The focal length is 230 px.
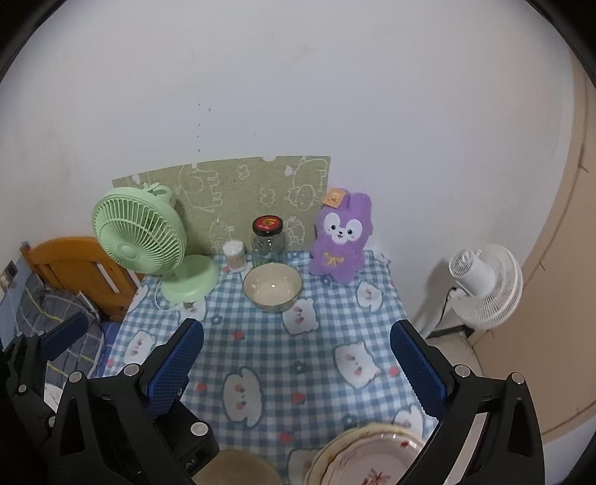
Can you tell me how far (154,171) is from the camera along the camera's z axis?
18.51 inches

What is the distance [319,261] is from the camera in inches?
21.89

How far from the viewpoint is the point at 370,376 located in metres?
0.384

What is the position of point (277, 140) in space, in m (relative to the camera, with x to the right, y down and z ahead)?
(-0.042, -0.254, 0.458)

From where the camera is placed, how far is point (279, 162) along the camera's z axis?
49.2 centimetres

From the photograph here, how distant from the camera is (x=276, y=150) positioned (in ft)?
1.556

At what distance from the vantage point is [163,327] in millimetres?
458

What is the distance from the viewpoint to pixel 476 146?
44.2 cm

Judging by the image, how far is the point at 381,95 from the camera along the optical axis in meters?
0.387

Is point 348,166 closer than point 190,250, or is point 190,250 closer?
point 348,166

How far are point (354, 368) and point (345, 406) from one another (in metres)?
0.081

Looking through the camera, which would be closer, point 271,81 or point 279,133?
point 271,81

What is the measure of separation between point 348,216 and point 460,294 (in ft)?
1.511

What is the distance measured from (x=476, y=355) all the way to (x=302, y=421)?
136.3 centimetres

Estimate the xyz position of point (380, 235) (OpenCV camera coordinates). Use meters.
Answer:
(0.245, -0.061, 0.639)

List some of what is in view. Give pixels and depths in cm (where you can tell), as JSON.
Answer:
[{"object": "floral plate", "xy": [368, 457]}, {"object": "white fan", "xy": [484, 287], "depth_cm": 51.8}]

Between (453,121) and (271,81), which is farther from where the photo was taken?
(453,121)

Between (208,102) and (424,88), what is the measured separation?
0.486 meters
